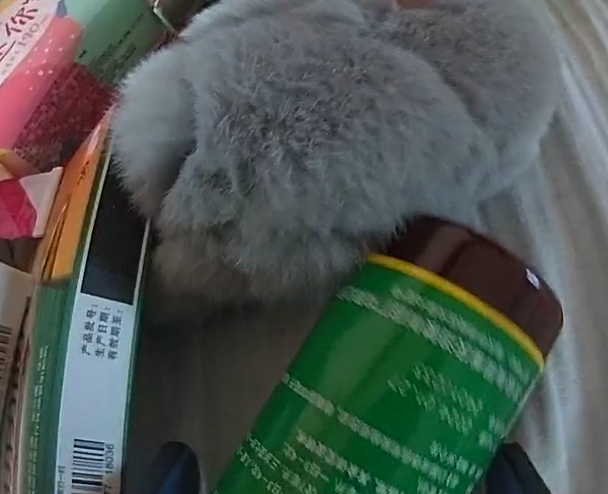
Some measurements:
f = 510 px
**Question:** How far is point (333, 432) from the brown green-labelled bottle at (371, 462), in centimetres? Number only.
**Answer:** 0.9

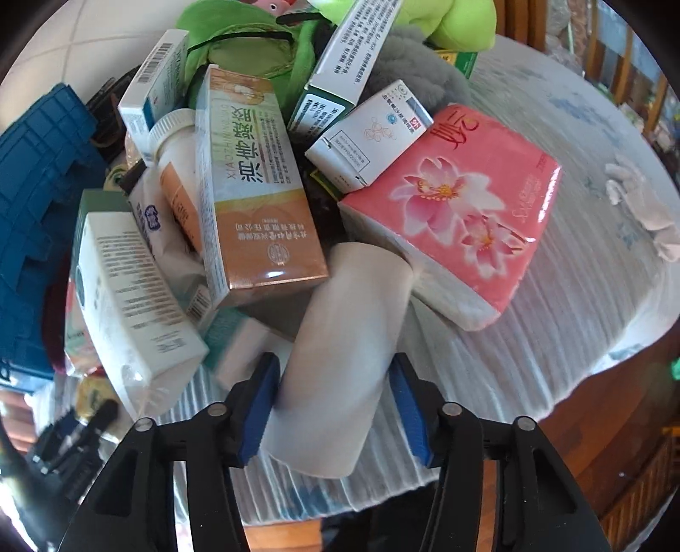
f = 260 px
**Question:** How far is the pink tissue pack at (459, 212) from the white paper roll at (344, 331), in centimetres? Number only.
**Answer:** 6.8

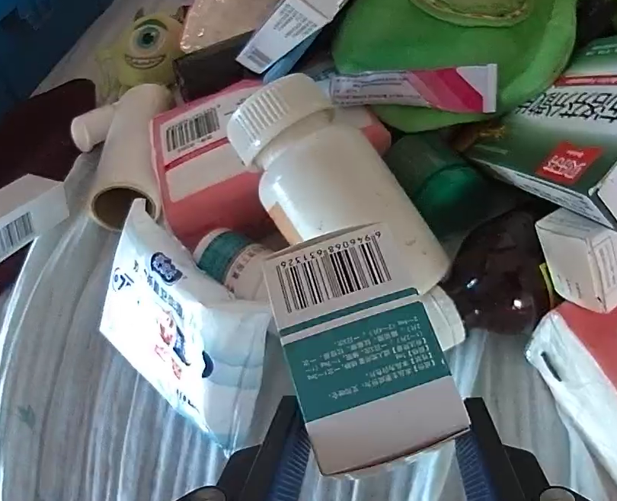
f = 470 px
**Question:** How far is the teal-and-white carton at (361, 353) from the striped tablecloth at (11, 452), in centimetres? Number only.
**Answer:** 23.1

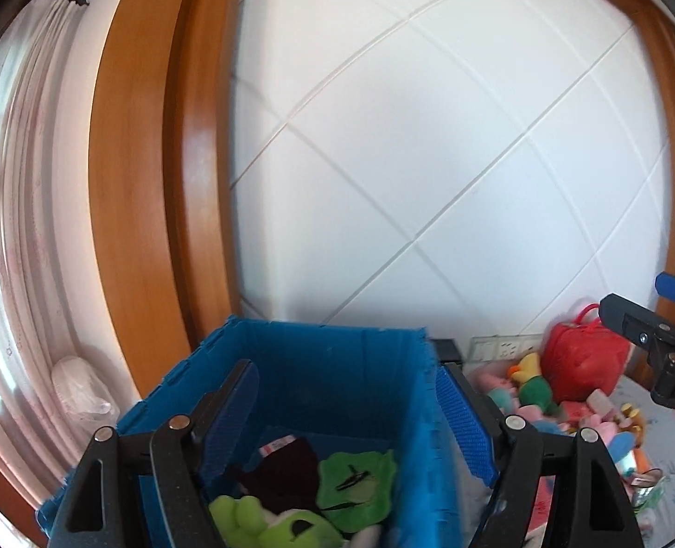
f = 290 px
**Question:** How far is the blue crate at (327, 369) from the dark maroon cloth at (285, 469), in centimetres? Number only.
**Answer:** 22.9

